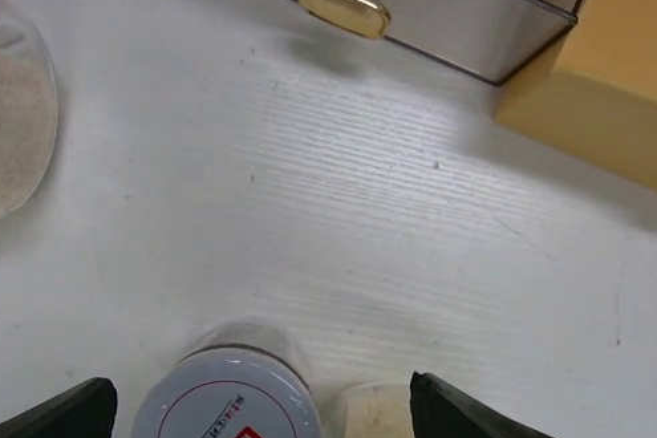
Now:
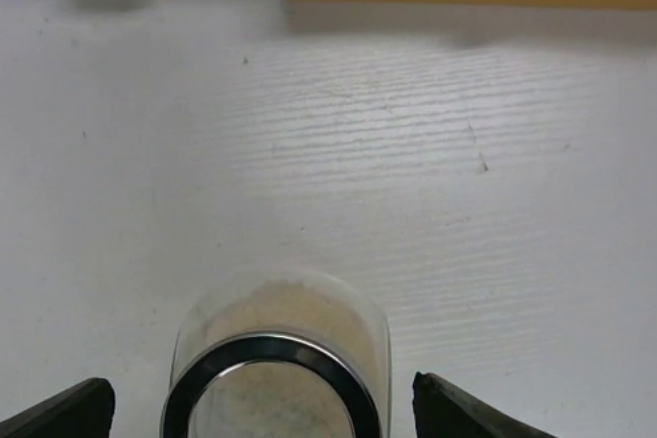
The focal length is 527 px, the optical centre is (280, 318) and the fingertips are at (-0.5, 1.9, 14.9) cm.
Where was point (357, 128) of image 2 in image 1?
[517, 266]
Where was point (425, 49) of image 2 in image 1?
[603, 217]
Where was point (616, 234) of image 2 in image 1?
out of view
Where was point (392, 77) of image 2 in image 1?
[564, 231]
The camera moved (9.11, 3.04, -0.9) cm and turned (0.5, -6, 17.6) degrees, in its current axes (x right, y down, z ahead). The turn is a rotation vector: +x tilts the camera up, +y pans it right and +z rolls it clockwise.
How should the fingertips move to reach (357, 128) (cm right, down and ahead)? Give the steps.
Same point in image 1: (517, 266)
Lens distortion: small
Corrected for the turn = (517, 266) rotated by (-0.5, 6, -17.6) degrees = (557, 187)
Shift in x = 557 - 357 = 200 px
Pixels from centre = 557 - 280 = 277 px
Depth = (focal length * move right - pixels from centre * move ahead) / shift = (527 * 9.11 - 277 * (-0.9)) / 200 = (4800.97 - (-249.3)) / 200 = 5050.27 / 200 = 25.3 cm
Right of the camera = (x - centre x) * depth / focal length = (357 - 280) * 25.3 / 527 = 3.7 cm
Down from the camera = (y - centre y) * depth / focal length = (128 - 318) * 25.3 / 527 = -9.1 cm
From the fingertips = (right, down, depth) - fingertips = (3.7, -9.1, 25.3) - (-0.5, 1.9, 14.9) = (4.2, -11.0, 10.4) cm
If I closed now, would that point be between the fingertips? no
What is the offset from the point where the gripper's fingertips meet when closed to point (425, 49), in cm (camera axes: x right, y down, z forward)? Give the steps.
Same point in image 1: (603, 217)
Lens distortion: small
Corrected for the turn = (603, 217) rotated by (-0.5, 6, -17.6) degrees = (633, 107)
Shift in x = 633 - 425 = 208 px
Pixels from centre = 633 - 280 = 353 px
Depth = (focal length * move right - pixels from centre * move ahead) / shift = (527 * 9.11 - 353 * (-0.9)) / 208 = (4800.97 - (-317.7)) / 208 = 5118.67 / 208 = 24.6 cm
Right of the camera ~ 6.9 cm
Down from the camera ~ -12.7 cm
From the fingertips = (right, down, depth) - fingertips = (6.9, -12.7, 24.6) - (-0.5, 1.9, 14.9) = (7.4, -14.6, 9.7) cm
If I closed now, would that point be between the fingertips? no
